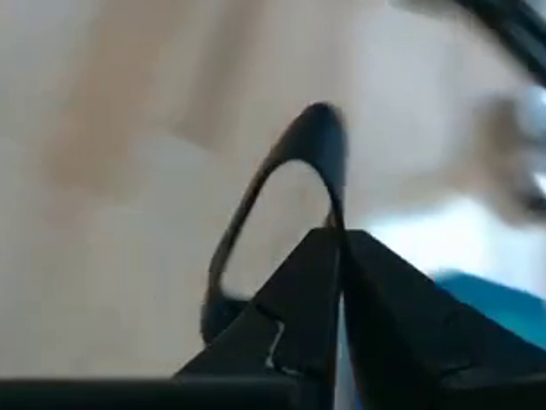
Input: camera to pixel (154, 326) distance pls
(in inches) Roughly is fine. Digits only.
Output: 10
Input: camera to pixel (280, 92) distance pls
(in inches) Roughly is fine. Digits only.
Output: 13
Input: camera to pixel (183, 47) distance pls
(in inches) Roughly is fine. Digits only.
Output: 12
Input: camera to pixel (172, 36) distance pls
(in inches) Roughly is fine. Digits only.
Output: 12
